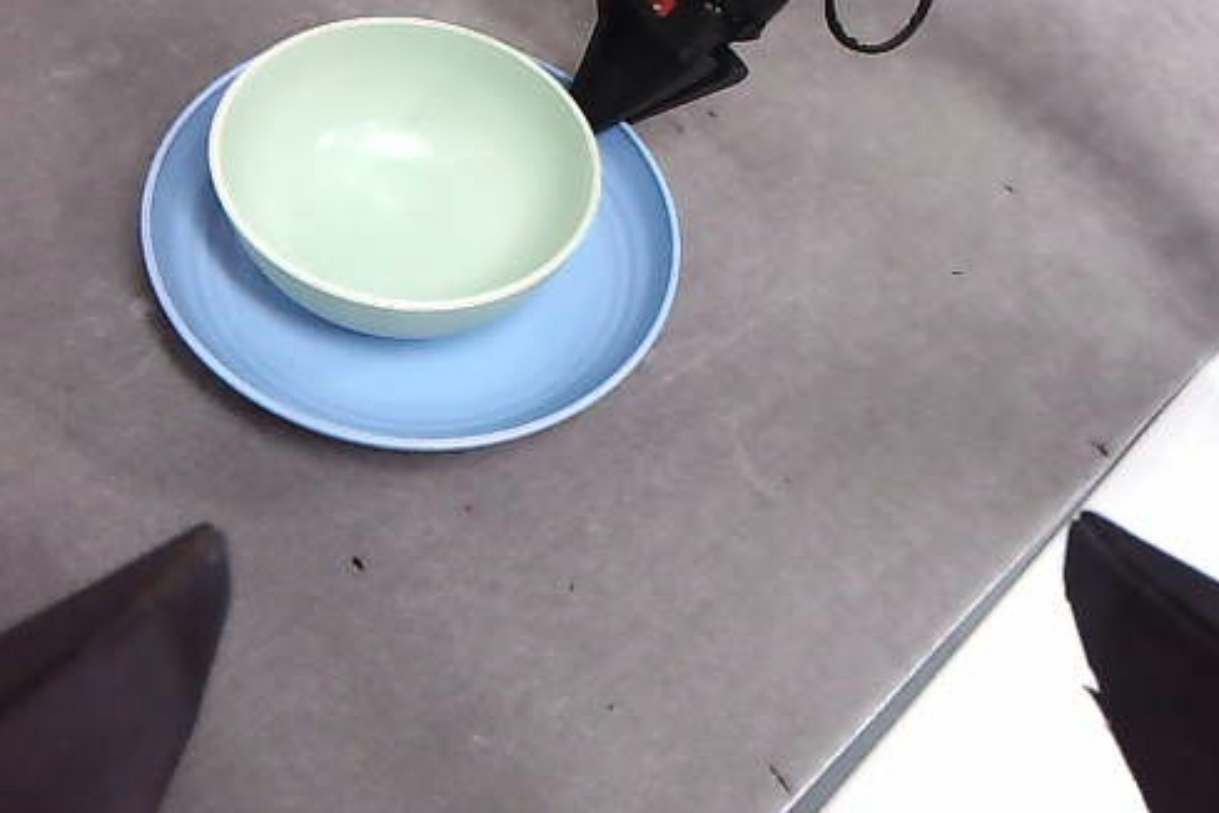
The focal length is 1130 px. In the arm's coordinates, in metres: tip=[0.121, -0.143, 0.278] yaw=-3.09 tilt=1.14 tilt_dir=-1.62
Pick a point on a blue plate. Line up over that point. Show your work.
Blue plate: pixel (584, 342)
Going straight down, the gripper lands: below the picture
Offset right in the picture ≈ 0.019 m
Offset up in the picture ≈ 0.234 m
Picture right, in the arm's axes = (cos(yaw), sin(yaw)) = (cos(-3.09), sin(-3.09)) = (-0.999, -0.052)
Picture up, in the arm's axes = (-sin(yaw), cos(yaw)) = (0.052, -0.999)
Move = offset right · picture right + offset up · picture up = 0.019 · (-0.999, -0.052) + 0.234 · (0.052, -0.999) = (-0.007, -0.235) m
New position = tip + move = (0.121, -0.143) + (-0.007, -0.235) = (0.114, -0.378) m
Distance to move = √((-0.007)² + (-0.235)²) = 0.235 m
Lined up before moving (within 0.02 m)? 0.235 ≥ 0.02, so no
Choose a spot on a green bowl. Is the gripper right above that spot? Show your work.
Green bowl: pixel (402, 170)
Going straight down, the gripper lands: below the picture
Offset right in the picture ≈ -0.064 m
Offset up in the picture ≈ 0.301 m
Picture right, in the arm's axes = (cos(yaw), sin(yaw)) = (cos(-3.09), sin(-3.09)) = (-0.999, -0.052)
Picture up, in the arm's axes = (-sin(yaw), cos(yaw)) = (0.052, -0.999)
Move = offset right · picture right + offset up · picture up = -0.064 · (-0.999, -0.052) + 0.301 · (0.052, -0.999) = (0.080, -0.297) m
New position = tip + move = (0.121, -0.143) + (0.080, -0.297) = (0.201, -0.440) m
Distance to move = √(0.080² + (-0.297)²) = 0.308 m
Lined up (within 0.02 m)? 0.308 ≥ 0.02, so no
